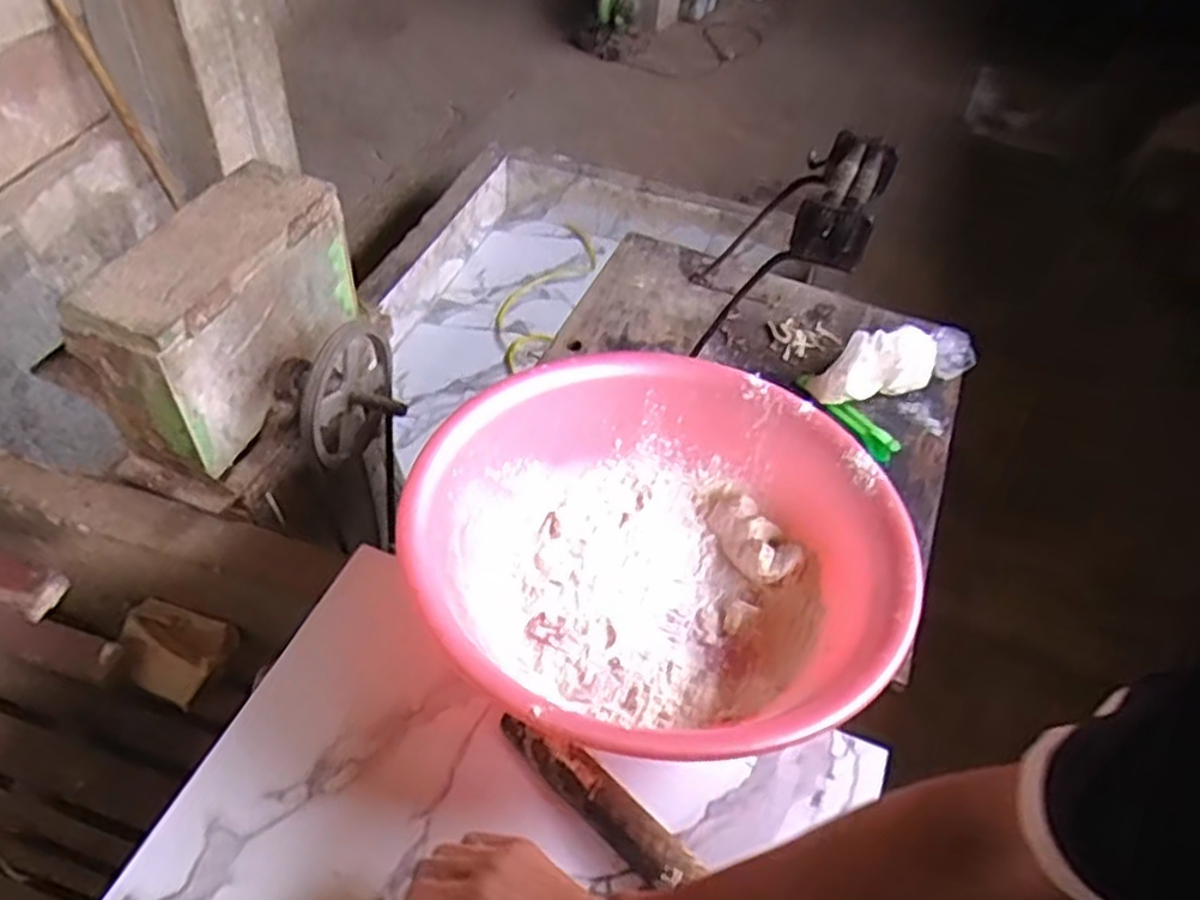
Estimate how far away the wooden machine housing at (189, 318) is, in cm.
104.4
